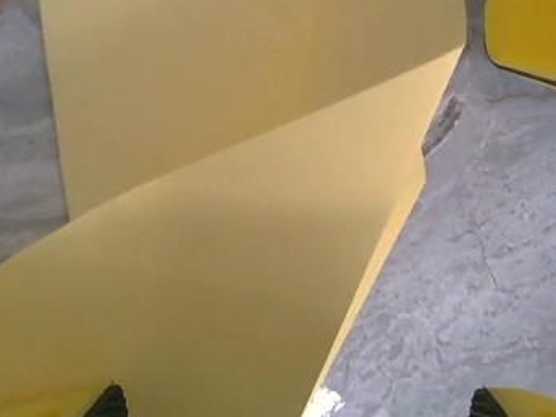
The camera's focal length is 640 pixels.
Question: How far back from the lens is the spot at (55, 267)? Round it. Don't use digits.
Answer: five inches

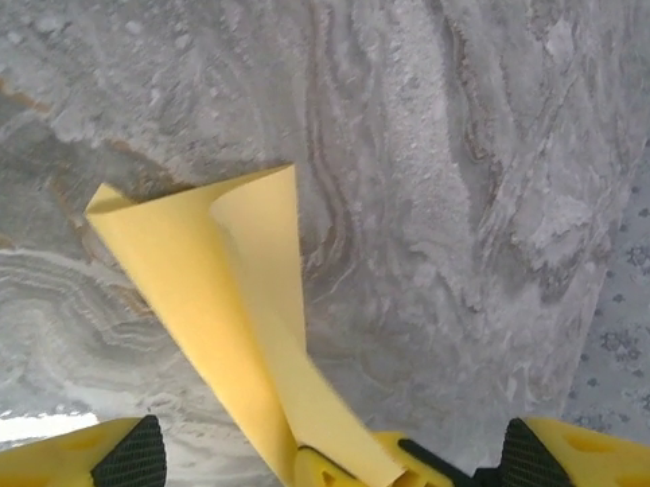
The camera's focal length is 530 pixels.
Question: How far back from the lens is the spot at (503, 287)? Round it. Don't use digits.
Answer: sixteen inches

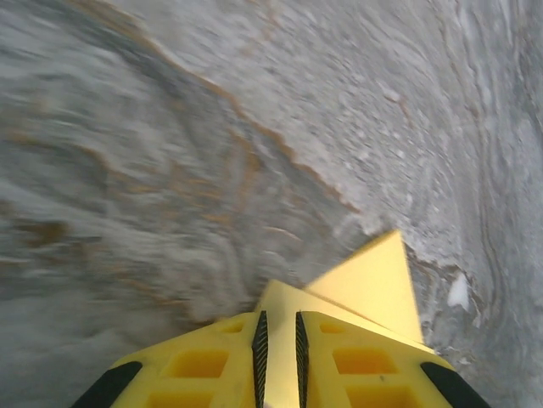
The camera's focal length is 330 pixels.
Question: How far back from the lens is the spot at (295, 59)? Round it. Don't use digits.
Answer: four inches

